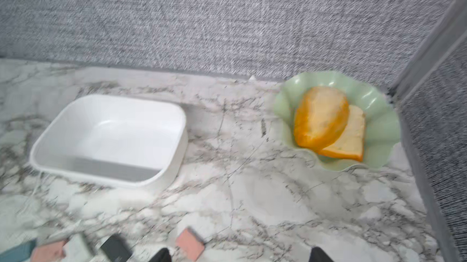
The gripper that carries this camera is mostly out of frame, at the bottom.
Between the white storage box at pixel (113,140) and the dark eraser at pixel (113,247), which lies closer to the gripper fingers?
dark eraser
